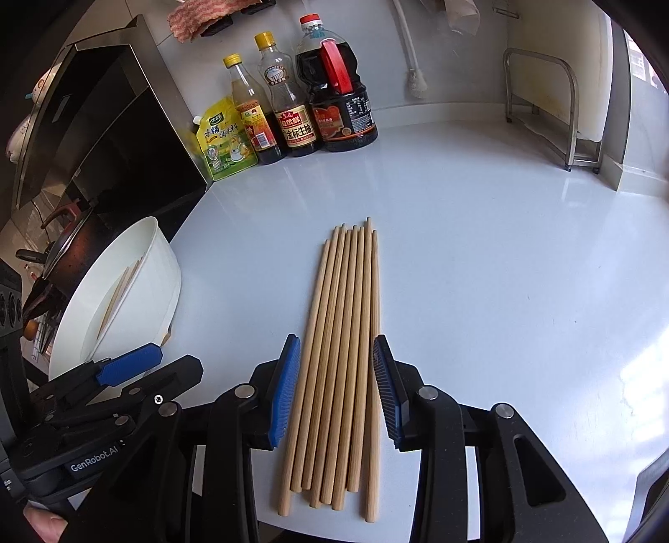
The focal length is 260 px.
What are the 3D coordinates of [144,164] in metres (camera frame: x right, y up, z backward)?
(-0.469, 0.297, -0.448)

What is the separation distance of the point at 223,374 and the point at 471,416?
0.644ft

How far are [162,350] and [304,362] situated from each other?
0.607 feet

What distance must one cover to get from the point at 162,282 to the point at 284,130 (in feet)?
1.13

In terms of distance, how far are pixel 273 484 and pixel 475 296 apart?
202 millimetres

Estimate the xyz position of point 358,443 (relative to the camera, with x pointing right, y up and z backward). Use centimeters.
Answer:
(1.4, -9.7, -13.5)

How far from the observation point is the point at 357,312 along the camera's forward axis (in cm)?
19.7

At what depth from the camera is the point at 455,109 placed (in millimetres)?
384

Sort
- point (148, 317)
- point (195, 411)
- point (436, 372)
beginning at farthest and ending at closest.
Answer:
point (148, 317) → point (436, 372) → point (195, 411)

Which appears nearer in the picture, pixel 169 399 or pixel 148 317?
pixel 169 399

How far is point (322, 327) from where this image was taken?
0.645 ft

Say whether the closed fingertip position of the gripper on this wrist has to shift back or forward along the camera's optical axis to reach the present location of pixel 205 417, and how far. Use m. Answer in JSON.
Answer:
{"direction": "back", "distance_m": 0.059}

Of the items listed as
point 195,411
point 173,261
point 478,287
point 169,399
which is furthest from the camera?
point 173,261

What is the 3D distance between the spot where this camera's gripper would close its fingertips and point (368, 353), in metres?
0.05

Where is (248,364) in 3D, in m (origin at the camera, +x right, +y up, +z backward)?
(-0.073, -0.066, -0.199)

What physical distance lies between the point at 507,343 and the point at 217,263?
0.32 meters

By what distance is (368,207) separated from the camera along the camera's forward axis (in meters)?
0.28

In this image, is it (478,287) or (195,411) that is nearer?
(195,411)

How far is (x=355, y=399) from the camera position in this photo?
0.511 feet

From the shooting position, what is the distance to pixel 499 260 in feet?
0.62

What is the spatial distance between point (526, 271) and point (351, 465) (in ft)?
0.66

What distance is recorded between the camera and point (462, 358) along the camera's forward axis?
15.4 cm

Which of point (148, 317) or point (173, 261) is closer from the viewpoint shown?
point (148, 317)

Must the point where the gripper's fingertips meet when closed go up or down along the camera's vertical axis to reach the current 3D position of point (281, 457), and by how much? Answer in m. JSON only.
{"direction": "down", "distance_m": 0.081}

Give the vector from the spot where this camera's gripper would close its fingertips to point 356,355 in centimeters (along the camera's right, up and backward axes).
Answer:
(1.3, -1.2, -4.6)

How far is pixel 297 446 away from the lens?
0.471 feet

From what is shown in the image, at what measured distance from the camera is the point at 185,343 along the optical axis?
235 millimetres
